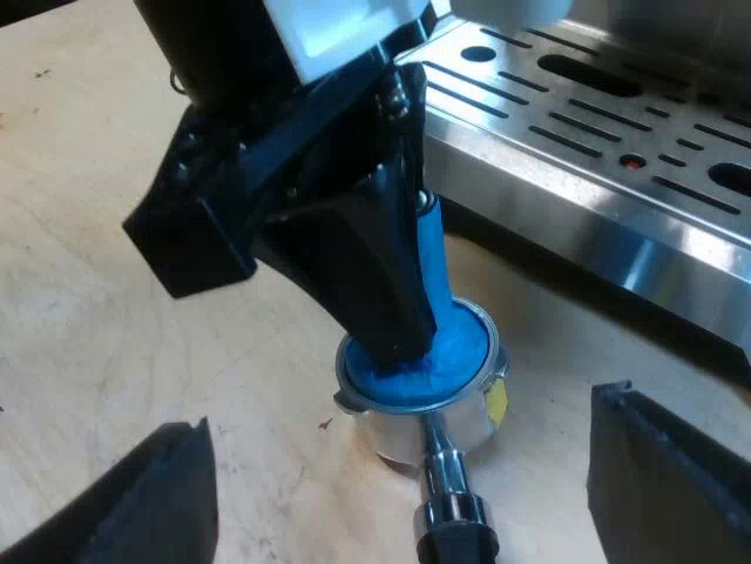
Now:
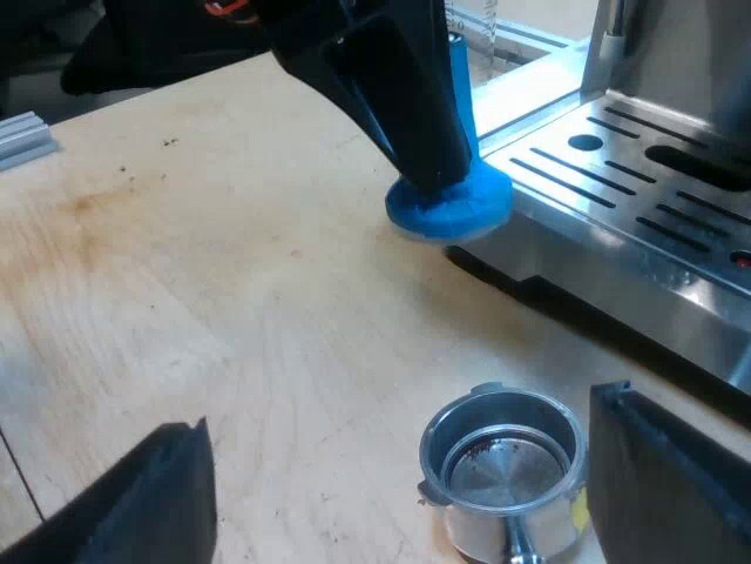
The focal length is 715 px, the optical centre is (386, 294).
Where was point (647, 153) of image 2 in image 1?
[539, 62]
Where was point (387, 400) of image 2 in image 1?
[286, 328]
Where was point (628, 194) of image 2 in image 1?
[521, 104]
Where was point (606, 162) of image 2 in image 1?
[499, 73]
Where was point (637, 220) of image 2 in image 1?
[530, 129]
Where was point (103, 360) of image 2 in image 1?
out of view
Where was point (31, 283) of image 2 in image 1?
out of view
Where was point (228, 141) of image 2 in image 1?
[106, 70]
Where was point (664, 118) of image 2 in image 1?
[558, 27]
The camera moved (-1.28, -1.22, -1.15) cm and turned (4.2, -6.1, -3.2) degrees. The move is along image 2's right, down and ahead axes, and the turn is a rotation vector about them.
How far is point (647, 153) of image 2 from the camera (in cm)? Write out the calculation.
Same point in image 1: (539, 62)
Lens distortion: small
Corrected for the turn = (539, 62) rotated by (-4.2, 6.1, 3.2) degrees = (628, 124)
Disparity in y = 124 - 153 = -29 px
Pixels from centre = 124 - 294 = -170 px
Depth = (focal length × move down - pixels from centre × move ahead) / disparity = (715 × (-1.22) - (-170) × (-1.15)) / (-29) = (-872.3 - 195.5) / (-29) = -1067.8 / (-29) = 36.8 cm
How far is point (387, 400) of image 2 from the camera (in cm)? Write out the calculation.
Same point in image 1: (286, 328)
Lens distortion: small
Corrected for the turn = (286, 328) rotated by (-4.2, 6.1, 3.2) degrees = (359, 377)
Disparity in x = 359 - 387 = -28 px
Pixels from centre = 359 - 386 = -27 px
Depth = (focal length × move right - pixels from centre × move ahead) / disparity = (715 × (-1.28) - (-27) × (-1.15)) / (-28) = (-915.2 - 31.05) / (-28) = -946.25 / (-28) = 33.8 cm
